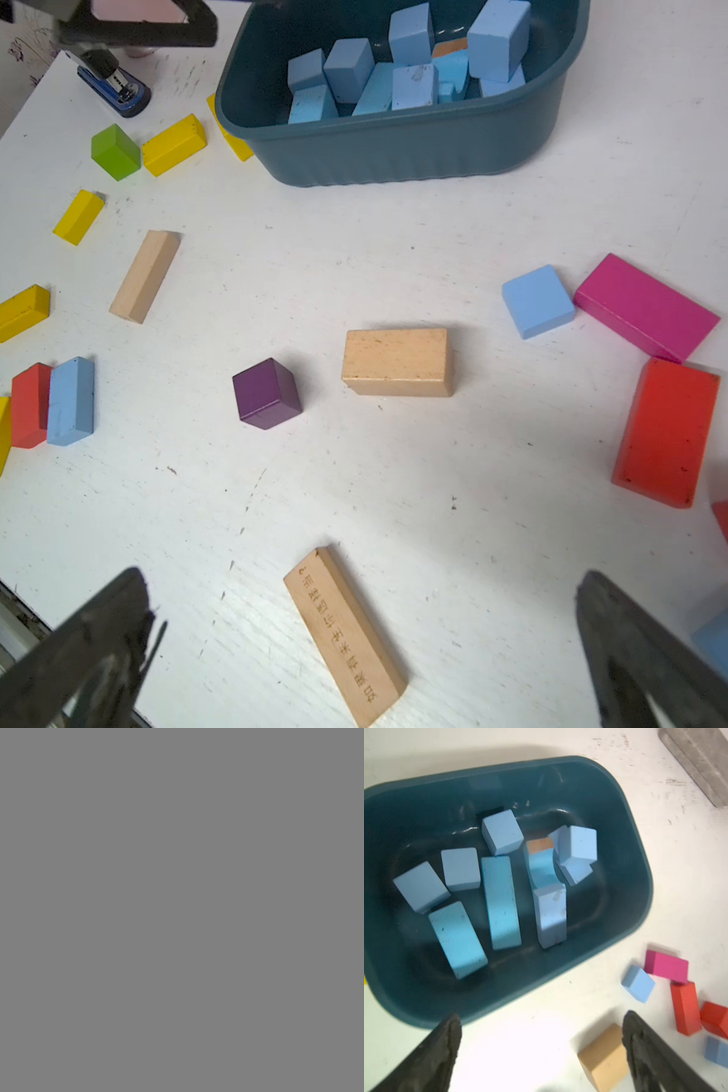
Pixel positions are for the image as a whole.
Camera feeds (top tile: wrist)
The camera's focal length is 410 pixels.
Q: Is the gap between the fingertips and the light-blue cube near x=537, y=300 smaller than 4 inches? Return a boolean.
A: false
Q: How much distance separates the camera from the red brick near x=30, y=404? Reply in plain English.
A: Looking through the camera, the red brick near x=30, y=404 is about 12.9 inches away.
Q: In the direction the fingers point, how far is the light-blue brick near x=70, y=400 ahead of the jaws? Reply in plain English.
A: Only counting the approach direction, the light-blue brick near x=70, y=400 is forward of the fingertip plane by 8.0 inches.
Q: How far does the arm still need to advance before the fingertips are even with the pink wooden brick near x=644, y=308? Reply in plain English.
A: Along the gripper's pointing direction, the pink wooden brick near x=644, y=308 lies ahead of the fingertips by 5.5 inches.
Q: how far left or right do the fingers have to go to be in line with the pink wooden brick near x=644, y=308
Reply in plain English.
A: The side-to-side move that centers the gripper on the pink wooden brick near x=644, y=308 is 5.7 inches to the right.
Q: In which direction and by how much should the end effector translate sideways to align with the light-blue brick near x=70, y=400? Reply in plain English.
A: Relative to the jaws, the side-to-side position of the light-blue brick near x=70, y=400 is 8.9 inches to the left.
